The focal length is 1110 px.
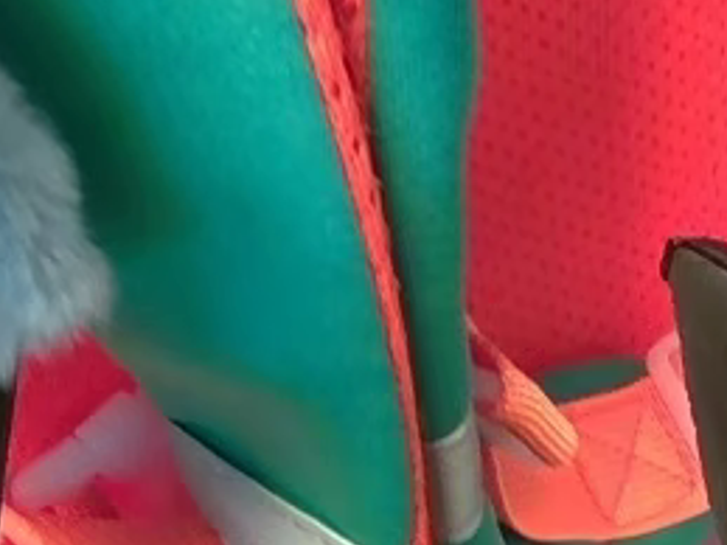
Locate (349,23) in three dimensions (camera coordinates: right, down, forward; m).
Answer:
(-0.001, -0.024, 0.105)

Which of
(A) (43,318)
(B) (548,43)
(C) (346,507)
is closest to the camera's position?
(A) (43,318)

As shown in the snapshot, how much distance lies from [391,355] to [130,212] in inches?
1.16

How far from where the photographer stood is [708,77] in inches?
7.89

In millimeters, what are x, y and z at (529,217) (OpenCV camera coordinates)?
(27, -9, 190)

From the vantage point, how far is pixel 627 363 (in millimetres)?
214

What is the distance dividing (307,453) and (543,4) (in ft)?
0.285

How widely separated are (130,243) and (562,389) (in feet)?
0.381

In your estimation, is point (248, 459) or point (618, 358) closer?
point (248, 459)

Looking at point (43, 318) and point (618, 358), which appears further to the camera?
point (618, 358)

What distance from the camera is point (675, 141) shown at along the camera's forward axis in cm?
20.1

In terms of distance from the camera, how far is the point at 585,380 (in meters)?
0.210

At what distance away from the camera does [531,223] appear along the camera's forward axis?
19.1 cm

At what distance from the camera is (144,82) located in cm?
9.9

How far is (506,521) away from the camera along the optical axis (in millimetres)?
172

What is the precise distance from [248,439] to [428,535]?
0.075 feet

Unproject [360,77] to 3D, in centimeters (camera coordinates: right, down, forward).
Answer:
(0.0, -1.9, 10.6)

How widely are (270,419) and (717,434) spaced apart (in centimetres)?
4.6

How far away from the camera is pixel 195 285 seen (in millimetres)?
111

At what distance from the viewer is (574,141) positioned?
188 mm

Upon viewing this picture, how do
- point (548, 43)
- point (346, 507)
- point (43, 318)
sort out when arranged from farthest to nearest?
point (548, 43) → point (346, 507) → point (43, 318)

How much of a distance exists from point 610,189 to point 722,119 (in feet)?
0.088
